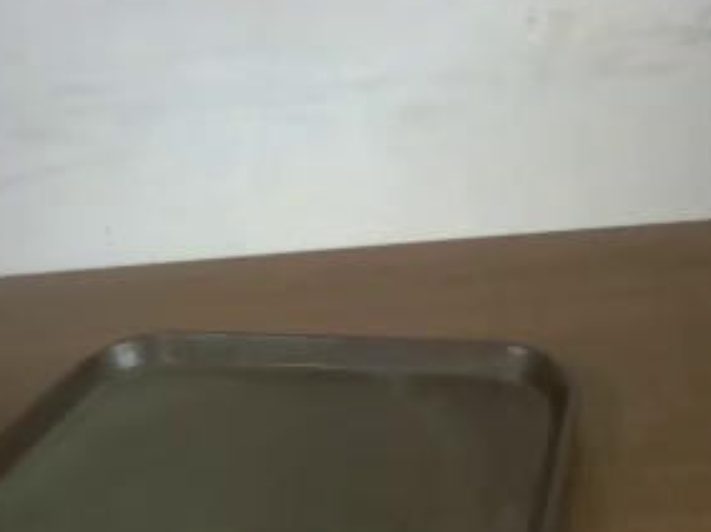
I'm trying to figure out if the point at x=584, y=106 or the tray seen at x=335, y=462 is closer to the camera. Which? tray seen at x=335, y=462
Estimate the camera's range to the point at x=325, y=204. I need it in cm. 63.9
Estimate depth: the point at x=596, y=149. I need it in cm. 59.1
